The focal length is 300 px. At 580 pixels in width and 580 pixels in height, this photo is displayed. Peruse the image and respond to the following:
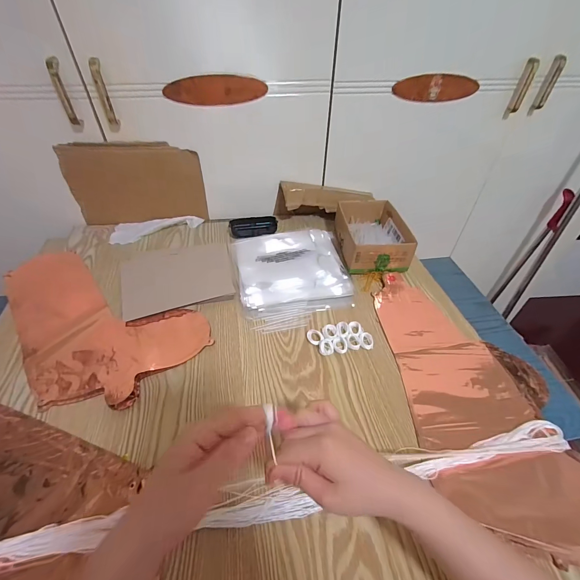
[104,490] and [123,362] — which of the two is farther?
[123,362]

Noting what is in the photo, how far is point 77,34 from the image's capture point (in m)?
0.53

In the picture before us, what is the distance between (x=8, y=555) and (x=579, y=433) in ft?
2.27

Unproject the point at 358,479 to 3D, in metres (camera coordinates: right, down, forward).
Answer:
(0.058, 0.159, 0.256)

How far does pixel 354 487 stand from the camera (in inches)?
9.85

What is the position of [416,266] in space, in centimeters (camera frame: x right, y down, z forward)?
(26.8, -4.9, 64.5)

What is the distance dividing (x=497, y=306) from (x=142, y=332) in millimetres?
1224

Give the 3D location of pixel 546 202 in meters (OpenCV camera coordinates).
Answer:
(0.793, -0.271, 0.944)

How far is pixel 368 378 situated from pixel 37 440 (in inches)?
17.42

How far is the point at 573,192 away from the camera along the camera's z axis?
0.86 meters

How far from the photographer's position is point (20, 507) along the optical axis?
13.17 inches

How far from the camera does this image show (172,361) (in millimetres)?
470

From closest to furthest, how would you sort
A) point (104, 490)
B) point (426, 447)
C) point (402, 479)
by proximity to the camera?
point (402, 479) < point (104, 490) < point (426, 447)

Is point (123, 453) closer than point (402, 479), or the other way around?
point (402, 479)

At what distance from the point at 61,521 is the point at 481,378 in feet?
1.80

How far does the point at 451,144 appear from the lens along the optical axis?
35.09 inches

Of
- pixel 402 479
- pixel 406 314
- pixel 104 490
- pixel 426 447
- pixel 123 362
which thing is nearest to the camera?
pixel 402 479

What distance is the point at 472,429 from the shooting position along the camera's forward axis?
1.328 feet

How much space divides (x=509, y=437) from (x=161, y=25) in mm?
891

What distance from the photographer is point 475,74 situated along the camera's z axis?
4.246 feet

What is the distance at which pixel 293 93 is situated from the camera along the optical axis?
644mm

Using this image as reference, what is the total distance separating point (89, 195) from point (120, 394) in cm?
51.2

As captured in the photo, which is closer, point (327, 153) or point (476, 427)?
point (476, 427)
